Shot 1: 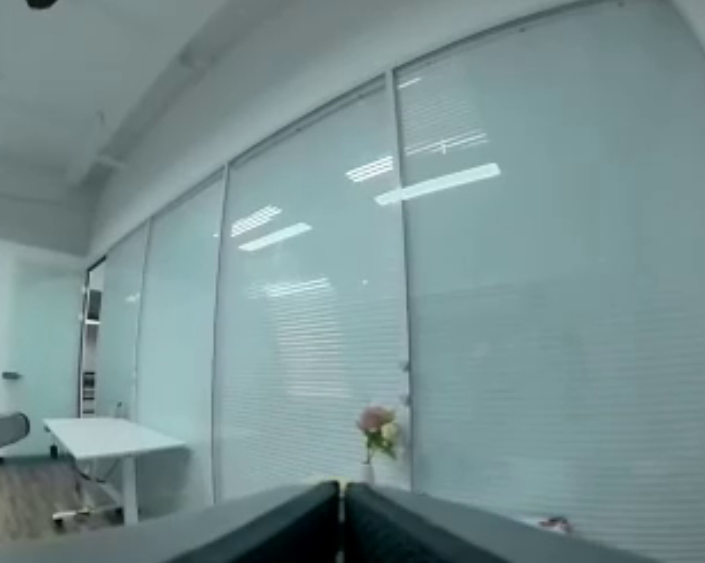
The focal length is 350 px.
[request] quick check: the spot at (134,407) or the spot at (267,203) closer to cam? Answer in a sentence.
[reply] The spot at (267,203) is closer.
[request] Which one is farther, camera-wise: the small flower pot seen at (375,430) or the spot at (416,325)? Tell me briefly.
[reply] Farther: the spot at (416,325)
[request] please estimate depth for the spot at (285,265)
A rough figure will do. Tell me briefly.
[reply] About 5 feet.
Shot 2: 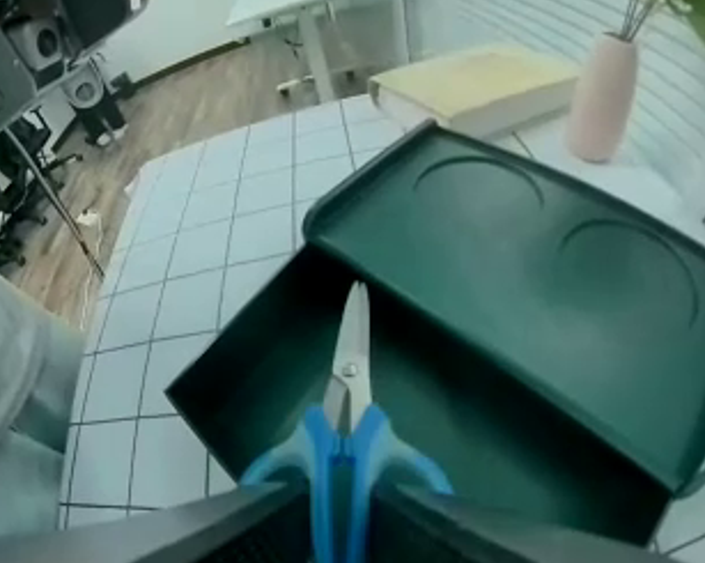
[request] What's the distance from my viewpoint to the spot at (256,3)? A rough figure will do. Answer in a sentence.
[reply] I'd say 4 feet.
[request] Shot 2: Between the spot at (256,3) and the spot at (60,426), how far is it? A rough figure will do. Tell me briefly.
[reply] approx 6 feet
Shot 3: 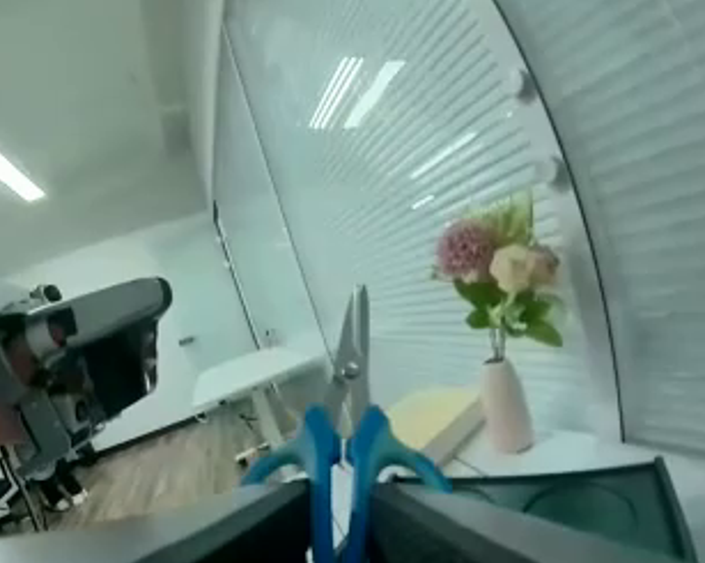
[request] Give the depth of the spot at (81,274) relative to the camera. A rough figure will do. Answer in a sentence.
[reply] It's roughly 12 feet from the lens.
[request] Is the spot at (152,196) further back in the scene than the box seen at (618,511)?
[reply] yep
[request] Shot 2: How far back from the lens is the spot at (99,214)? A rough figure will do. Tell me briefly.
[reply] 6 feet from the camera.
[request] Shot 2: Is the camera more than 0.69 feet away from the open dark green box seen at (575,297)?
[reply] nope
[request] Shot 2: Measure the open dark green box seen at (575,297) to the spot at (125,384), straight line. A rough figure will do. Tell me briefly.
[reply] approx 1 foot
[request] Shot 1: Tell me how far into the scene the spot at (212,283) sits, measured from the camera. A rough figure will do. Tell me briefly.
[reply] Maybe 6 feet.
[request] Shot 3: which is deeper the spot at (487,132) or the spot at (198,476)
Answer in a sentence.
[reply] I think the spot at (198,476).
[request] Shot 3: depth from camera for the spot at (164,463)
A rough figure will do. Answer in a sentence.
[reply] The camera is 8 feet from the spot at (164,463).
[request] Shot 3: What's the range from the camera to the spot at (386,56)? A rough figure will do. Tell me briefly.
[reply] 2 feet.
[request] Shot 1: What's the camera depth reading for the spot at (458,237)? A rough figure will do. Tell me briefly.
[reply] Around 4 feet.
